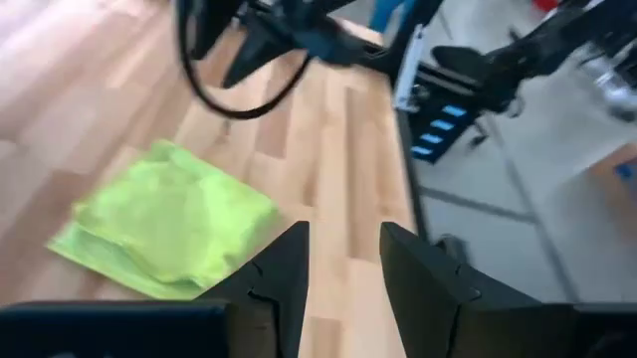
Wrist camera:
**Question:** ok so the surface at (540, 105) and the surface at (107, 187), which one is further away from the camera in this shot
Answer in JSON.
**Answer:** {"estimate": "surface at (540, 105)"}

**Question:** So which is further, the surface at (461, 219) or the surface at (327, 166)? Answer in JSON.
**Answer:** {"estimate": "surface at (461, 219)"}

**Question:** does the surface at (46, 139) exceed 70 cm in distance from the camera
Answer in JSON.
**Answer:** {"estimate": false}

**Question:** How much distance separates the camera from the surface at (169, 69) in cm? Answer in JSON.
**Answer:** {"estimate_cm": 45.1}

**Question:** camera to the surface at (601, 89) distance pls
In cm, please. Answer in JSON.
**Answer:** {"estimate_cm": 375.7}

